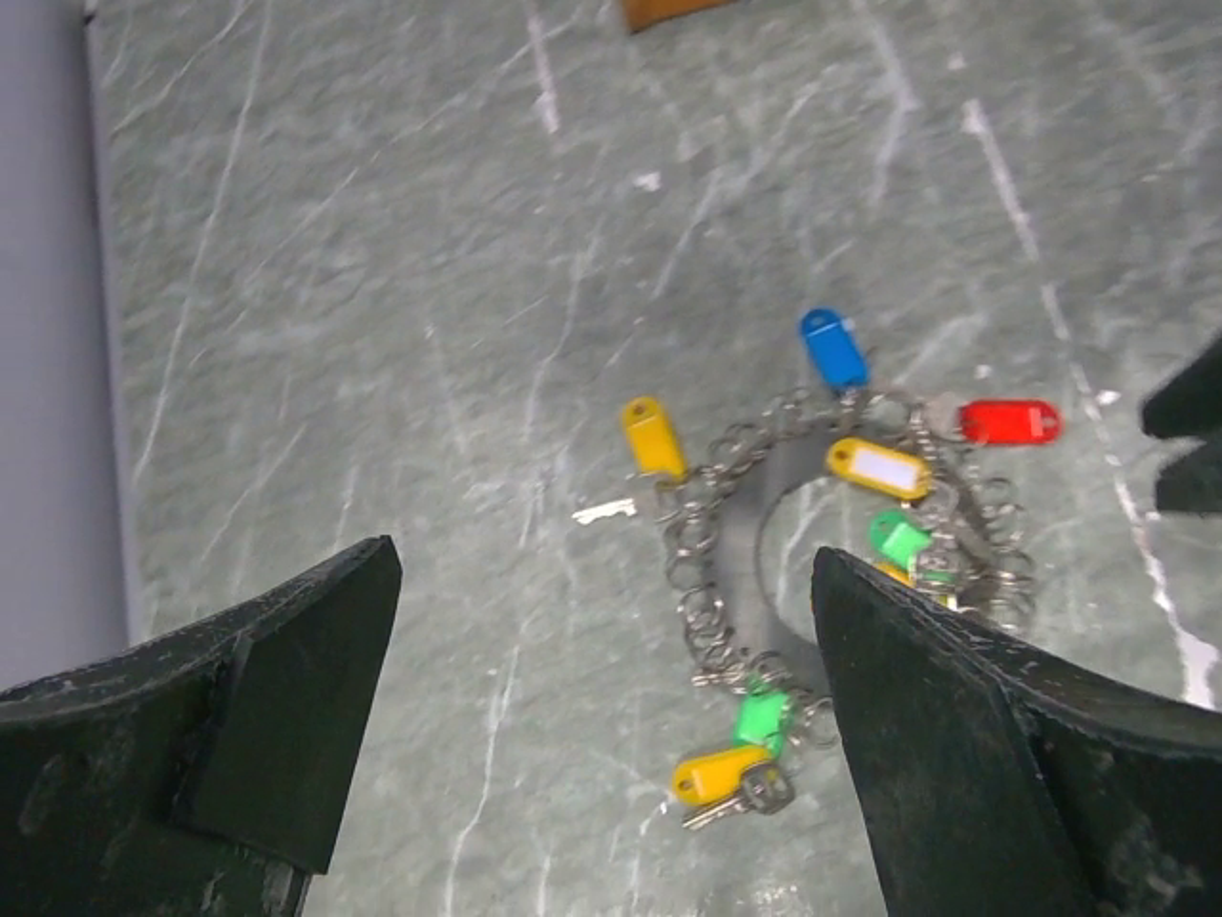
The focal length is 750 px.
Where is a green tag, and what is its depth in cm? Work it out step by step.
Position in the image: (898, 539)
Edge pixels: (875, 520), (917, 553)
Apparent size = √((917 - 875)² + (553 - 520)²) = 53 px
Actual size ≈ 2.5 cm
Depth = focal length × actual size / apparent size = 750 × 2.5 / 53 = 35.4 cm
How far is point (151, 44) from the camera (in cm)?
48.0
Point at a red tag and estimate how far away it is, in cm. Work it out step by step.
Position in the image: (990, 421)
Edge pixels: (961, 422), (1060, 422)
Apparent size = 1060 - 961 = 99 px
Actual size ≈ 4.7 cm
Depth = focal length × actual size / apparent size = 750 × 4.7 / 99 = 35.6 cm
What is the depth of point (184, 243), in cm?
44.6
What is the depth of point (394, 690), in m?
0.38
